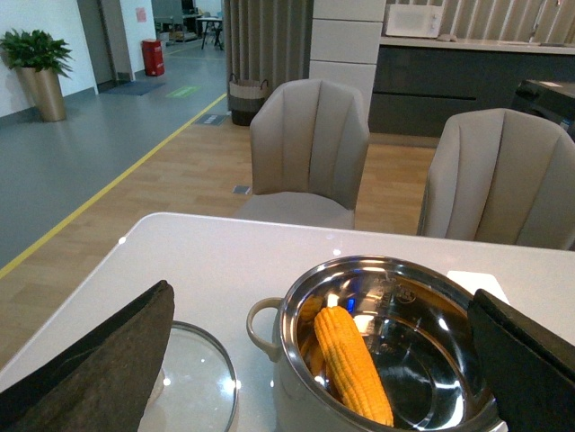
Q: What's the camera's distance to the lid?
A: approx. 47.5 cm
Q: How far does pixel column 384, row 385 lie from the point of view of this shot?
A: approx. 43.4 cm
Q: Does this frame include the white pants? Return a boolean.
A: false
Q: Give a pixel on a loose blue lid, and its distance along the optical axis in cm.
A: not in this picture
